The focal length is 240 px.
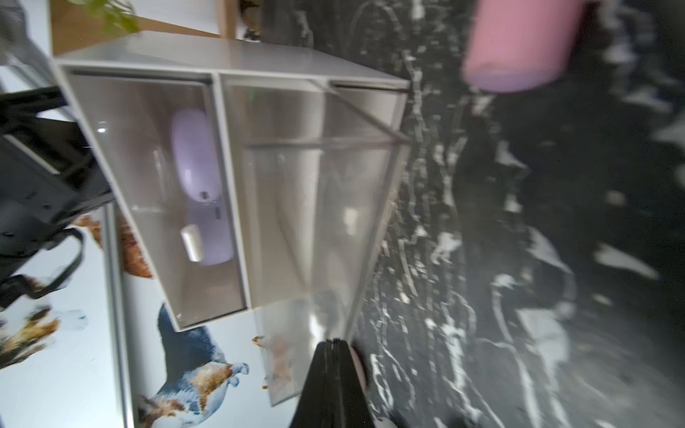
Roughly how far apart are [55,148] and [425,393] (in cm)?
29.0

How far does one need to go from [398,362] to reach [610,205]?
0.155 m

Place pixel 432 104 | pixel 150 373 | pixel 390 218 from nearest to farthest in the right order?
pixel 432 104, pixel 390 218, pixel 150 373

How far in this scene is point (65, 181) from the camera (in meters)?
0.172

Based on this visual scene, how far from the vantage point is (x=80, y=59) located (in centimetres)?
8.3

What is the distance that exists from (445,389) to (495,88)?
145mm

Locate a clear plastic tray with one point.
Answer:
(315, 222)

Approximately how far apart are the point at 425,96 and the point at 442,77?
1.2 centimetres

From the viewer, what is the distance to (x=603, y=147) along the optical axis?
0.067 m

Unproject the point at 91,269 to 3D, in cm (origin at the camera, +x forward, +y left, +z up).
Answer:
(62.0, 62.3, -12.8)

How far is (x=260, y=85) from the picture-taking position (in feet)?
0.345

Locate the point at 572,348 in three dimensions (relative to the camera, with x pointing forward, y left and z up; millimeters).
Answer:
(80, -80, -41)

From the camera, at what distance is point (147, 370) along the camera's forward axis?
643mm

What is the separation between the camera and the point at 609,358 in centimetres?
7.2

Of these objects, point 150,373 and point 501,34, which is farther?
point 150,373

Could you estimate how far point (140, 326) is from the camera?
65.4 centimetres

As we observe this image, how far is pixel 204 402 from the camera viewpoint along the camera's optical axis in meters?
0.672

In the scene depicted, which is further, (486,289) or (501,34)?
(486,289)
